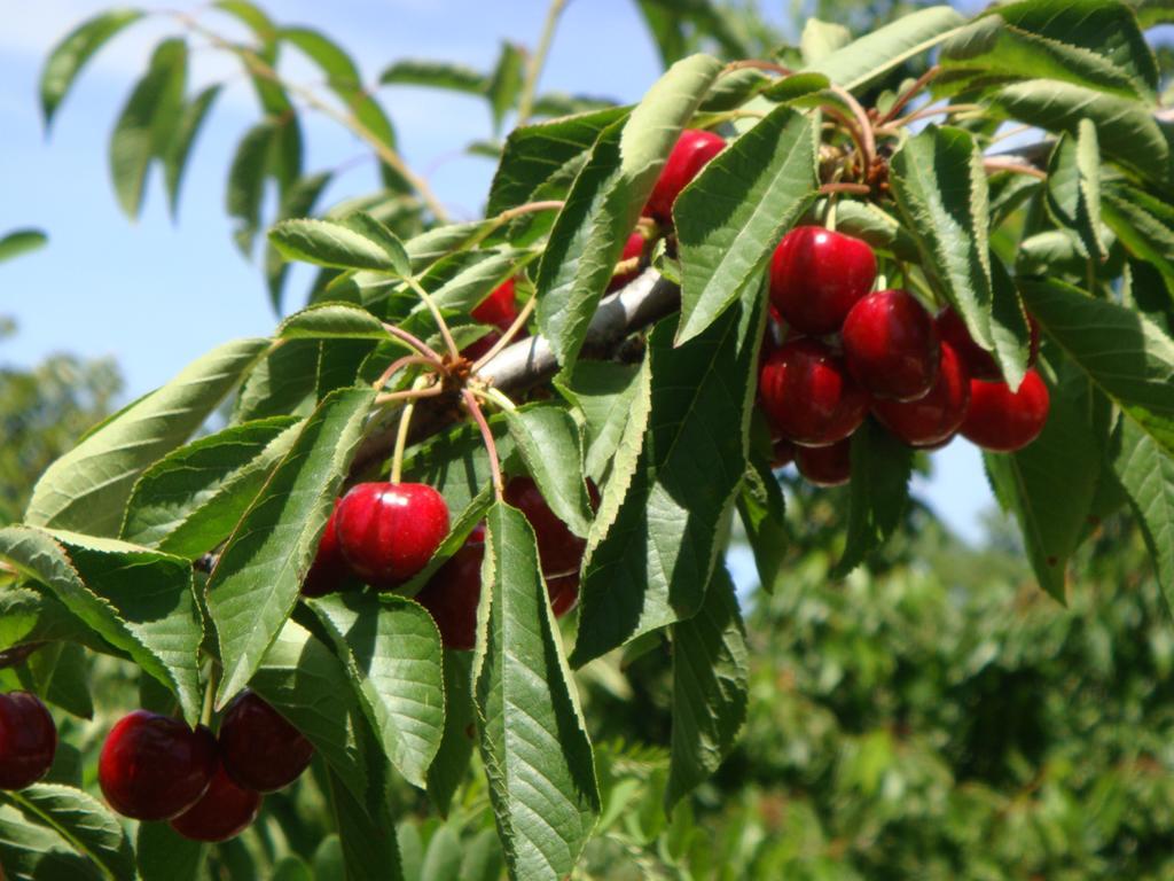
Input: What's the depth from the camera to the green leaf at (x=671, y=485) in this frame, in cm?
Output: 40.7 centimeters.
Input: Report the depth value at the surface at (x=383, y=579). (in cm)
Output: 40.1 centimeters.
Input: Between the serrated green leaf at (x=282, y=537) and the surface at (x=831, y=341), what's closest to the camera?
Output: The serrated green leaf at (x=282, y=537).
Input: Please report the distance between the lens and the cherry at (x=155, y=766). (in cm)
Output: 40.9 centimeters.
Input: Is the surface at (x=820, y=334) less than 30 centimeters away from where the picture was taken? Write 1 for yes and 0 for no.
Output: 0
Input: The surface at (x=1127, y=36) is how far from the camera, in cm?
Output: 44.3 centimeters.
